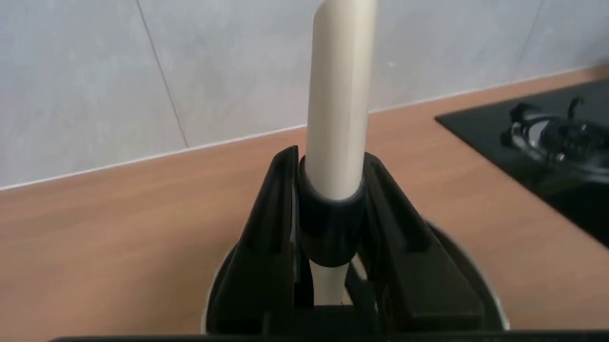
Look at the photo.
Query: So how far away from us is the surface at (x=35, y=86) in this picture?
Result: 49.0 centimeters.
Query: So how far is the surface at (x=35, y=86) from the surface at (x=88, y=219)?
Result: 23.7 centimeters.
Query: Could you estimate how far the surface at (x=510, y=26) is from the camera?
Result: 72.4 centimeters.
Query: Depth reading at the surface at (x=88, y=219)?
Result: 46.1 centimeters.
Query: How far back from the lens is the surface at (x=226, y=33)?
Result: 53.1 centimeters.
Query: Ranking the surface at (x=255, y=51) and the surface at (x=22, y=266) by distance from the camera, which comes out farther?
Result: The surface at (x=255, y=51).
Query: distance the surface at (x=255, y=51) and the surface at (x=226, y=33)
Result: 5.9 centimeters.
